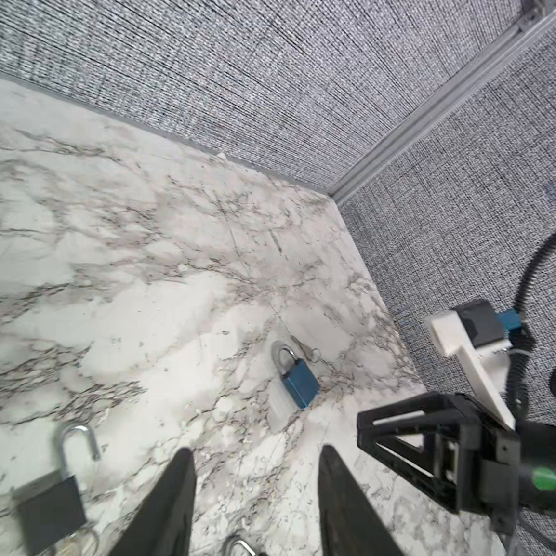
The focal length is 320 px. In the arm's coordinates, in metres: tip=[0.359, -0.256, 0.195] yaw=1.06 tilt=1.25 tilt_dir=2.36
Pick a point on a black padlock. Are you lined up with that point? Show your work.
Black padlock: at (53, 516)
Spot straight below the gripper: (71, 522)
Offset right in the picture: about -0.011 m
Offset up in the picture: about 0.003 m
Picture right, in the arm's axes = (cos(yaw), sin(yaw)) = (cos(1.06), sin(1.06)) = (0.489, 0.872)
Picture up, in the arm's axes = (-sin(yaw), cos(yaw)) = (-0.872, 0.489)
Move = offset right * picture right + offset up * picture up = -0.011 * (0.489, 0.872) + 0.003 * (-0.872, 0.489) = (-0.008, -0.008) m
Goal = tip + move = (0.359, -0.256) + (-0.008, -0.008) = (0.351, -0.264) m
Length of the move = sqrt((-0.008)^2 + (-0.008)^2) = 0.011 m
Lined up (within 0.02 m)? 0.011 < 0.02, so yes
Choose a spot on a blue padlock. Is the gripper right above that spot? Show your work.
Blue padlock: at (300, 382)
Spot straight below the gripper: (71, 522)
Offset right in the picture: about 0.212 m
Offset up in the picture: about 0.137 m
Picture right, in the arm's axes = (cos(yaw), sin(yaw)) = (cos(1.06), sin(1.06)) = (0.489, 0.872)
Picture up, in the arm's axes = (-sin(yaw), cos(yaw)) = (-0.872, 0.489)
Move = offset right * picture right + offset up * picture up = 0.212 * (0.489, 0.872) + 0.137 * (-0.872, 0.489) = (-0.016, 0.252) m
Goal = tip + move = (0.359, -0.256) + (-0.016, 0.252) = (0.343, -0.004) m
Length of the move = sqrt((-0.016)^2 + 0.252^2) = 0.253 m
Lined up (within 0.02 m)? 0.253 >= 0.02, so no
